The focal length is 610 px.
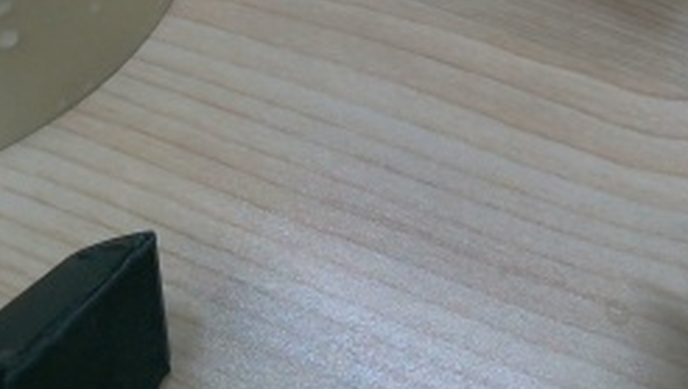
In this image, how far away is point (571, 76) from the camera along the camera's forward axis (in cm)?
12.7

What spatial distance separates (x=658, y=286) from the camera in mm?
103

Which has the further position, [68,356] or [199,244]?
[199,244]

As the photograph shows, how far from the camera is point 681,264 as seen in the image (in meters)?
0.105

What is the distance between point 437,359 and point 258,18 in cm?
8.5

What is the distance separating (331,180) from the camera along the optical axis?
117 millimetres

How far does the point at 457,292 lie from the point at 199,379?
0.046 metres

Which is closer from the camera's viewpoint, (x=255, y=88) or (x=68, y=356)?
(x=68, y=356)

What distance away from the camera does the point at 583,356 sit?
0.098 meters

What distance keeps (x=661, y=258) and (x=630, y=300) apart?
0.035ft

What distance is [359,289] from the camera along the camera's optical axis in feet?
0.349

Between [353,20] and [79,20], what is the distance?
56mm

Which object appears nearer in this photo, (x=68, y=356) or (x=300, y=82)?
(x=68, y=356)

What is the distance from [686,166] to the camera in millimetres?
115

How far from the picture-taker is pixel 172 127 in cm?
12.6

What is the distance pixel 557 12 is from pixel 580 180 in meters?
0.044

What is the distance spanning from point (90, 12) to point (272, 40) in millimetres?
36

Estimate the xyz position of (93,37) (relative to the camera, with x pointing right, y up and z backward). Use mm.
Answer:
(-49, 31, -125)

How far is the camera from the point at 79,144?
0.125 meters

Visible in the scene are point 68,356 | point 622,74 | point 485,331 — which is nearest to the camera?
point 68,356

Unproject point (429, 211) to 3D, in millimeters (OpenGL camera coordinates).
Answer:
(16, -3, -113)

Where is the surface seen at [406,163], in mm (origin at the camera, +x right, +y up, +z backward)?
(12, 6, -118)

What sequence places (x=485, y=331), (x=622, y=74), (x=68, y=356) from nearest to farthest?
1. (x=68, y=356)
2. (x=485, y=331)
3. (x=622, y=74)
